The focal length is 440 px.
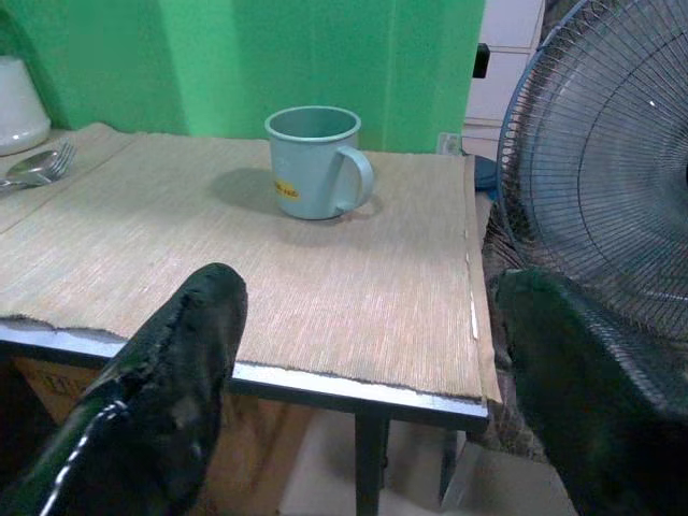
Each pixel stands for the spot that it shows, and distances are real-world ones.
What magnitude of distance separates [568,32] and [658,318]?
0.358 metres

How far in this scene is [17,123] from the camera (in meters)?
0.513

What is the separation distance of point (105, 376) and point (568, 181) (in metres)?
0.522

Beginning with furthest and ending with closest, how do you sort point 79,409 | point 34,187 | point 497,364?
point 34,187
point 497,364
point 79,409

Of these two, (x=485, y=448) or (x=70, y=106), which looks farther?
(x=485, y=448)

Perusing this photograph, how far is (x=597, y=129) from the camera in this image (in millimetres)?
460

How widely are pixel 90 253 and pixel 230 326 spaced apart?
0.315 metres

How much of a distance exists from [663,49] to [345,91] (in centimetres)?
31.4

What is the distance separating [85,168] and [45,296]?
23.2 centimetres

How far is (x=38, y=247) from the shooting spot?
357mm

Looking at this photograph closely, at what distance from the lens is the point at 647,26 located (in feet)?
1.385

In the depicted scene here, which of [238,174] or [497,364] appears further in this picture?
[238,174]

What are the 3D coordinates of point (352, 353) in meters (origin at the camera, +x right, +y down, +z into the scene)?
(0.005, 0.061, 0.263)

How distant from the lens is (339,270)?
329mm

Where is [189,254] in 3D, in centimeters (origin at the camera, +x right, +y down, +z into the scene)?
(-12.2, 0.2, 34.6)

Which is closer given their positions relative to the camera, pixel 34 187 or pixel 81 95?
pixel 34 187

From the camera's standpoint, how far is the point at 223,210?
1.321 feet

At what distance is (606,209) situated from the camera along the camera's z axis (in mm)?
481

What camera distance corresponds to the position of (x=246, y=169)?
0.472 m

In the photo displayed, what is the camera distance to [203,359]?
7.4cm

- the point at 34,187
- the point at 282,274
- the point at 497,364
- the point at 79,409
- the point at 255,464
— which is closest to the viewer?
the point at 79,409

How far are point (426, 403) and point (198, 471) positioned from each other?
18.8 cm

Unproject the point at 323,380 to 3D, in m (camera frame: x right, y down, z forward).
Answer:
(-0.011, 0.073, 0.247)
